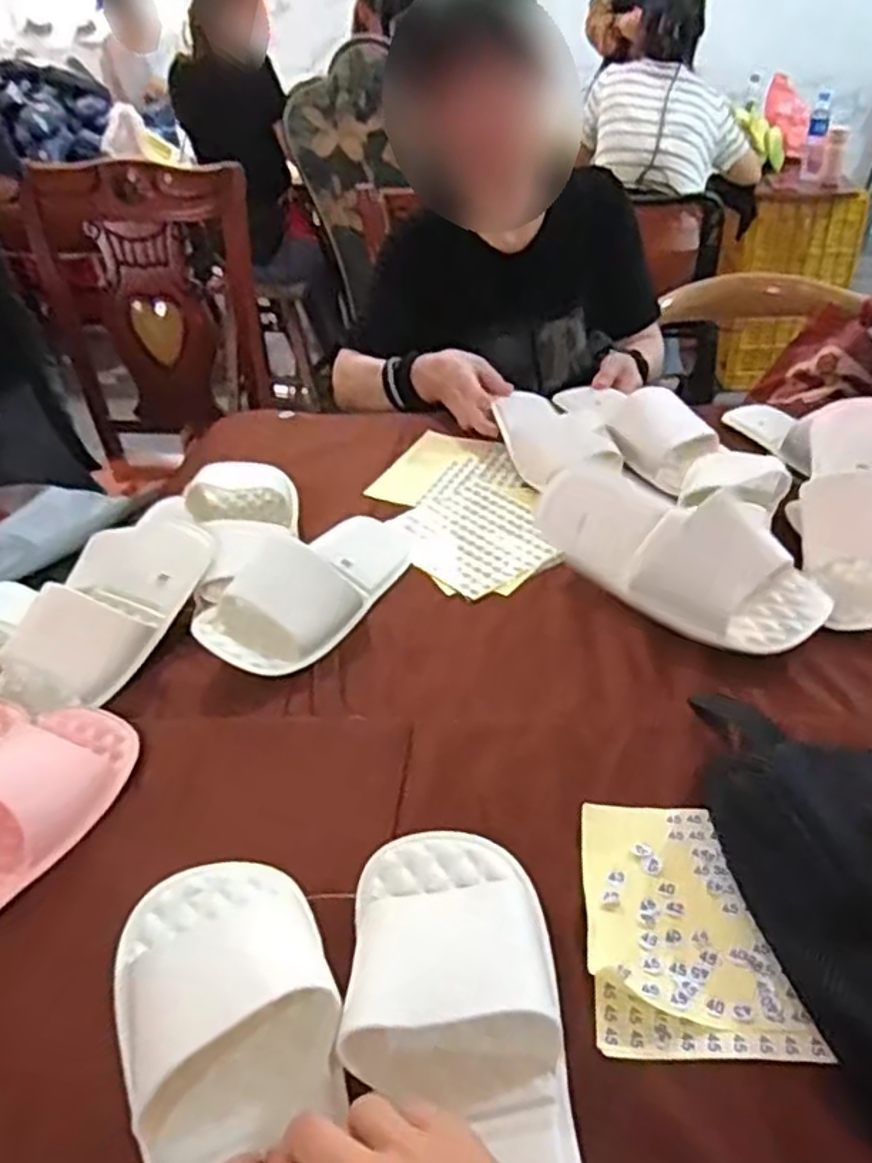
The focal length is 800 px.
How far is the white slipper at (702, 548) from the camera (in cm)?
71.4
